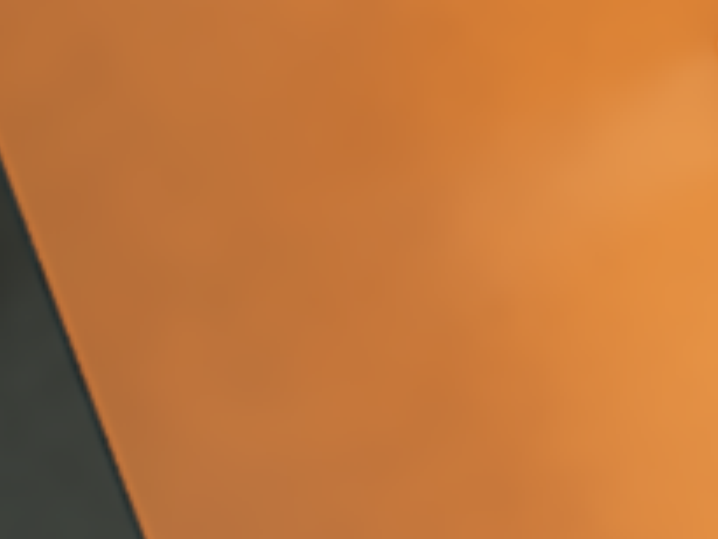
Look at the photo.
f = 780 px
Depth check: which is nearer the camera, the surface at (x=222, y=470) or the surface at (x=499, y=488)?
surface at (x=222, y=470)
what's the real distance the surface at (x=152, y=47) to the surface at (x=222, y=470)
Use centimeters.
54.3
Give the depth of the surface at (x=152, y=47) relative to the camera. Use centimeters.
101.7
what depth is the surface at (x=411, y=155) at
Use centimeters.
115.1
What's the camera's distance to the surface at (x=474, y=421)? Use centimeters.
109.4
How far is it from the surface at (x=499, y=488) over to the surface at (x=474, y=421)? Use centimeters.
9.7
